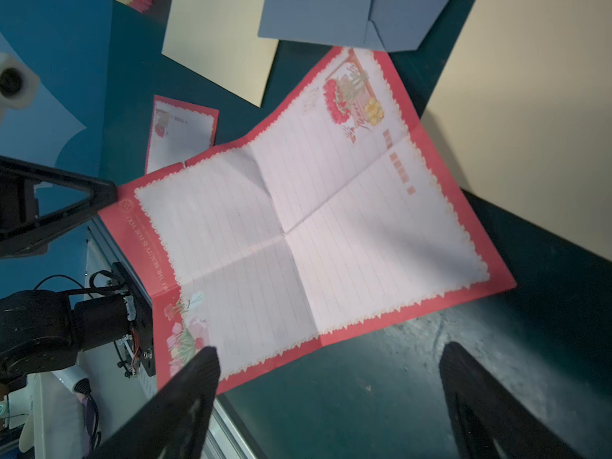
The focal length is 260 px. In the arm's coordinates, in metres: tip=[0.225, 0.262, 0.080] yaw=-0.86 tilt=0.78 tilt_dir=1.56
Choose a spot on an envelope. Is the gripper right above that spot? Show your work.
Envelope: pixel (388, 26)
Where the gripper would land: (393, 312)
Error right in the picture ≈ -0.002 m
Error up in the picture ≈ 0.156 m
Picture right, in the arm's axes = (cos(yaw), sin(yaw)) = (cos(-0.86), sin(-0.86)) = (0.652, -0.758)
Picture up, in the arm's axes = (-sin(yaw), cos(yaw)) = (0.758, 0.652)
Move = error right × picture right + error up × picture up = -0.002 × (0.652, -0.758) + 0.156 × (0.758, 0.652) = (0.117, 0.103) m
New position = tip + move = (0.225, 0.262) + (0.117, 0.103) = (0.342, 0.365) m
Distance to move = √(0.117² + 0.103²) = 0.156 m
Lined up (within 0.02 m)? 0.156 ≥ 0.02, so no
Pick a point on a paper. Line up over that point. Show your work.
Paper: pixel (311, 235)
Where the gripper would land: (393, 312)
Error right in the picture ≈ -0.060 m
Error up in the picture ≈ 0.040 m
Picture right, in the arm's axes = (cos(yaw), sin(yaw)) = (cos(-0.86), sin(-0.86)) = (0.652, -0.758)
Picture up, in the arm's axes = (-sin(yaw), cos(yaw)) = (0.758, 0.652)
Move = error right × picture right + error up × picture up = -0.060 × (0.652, -0.758) + 0.040 × (0.758, 0.652) = (-0.009, 0.072) m
New position = tip + move = (0.225, 0.262) + (-0.009, 0.072) = (0.216, 0.334) m
Distance to move = √((-0.009)² + 0.072²) = 0.073 m
Lined up to begin with (within 0.02 m)? 0.073 ≥ 0.02, so no
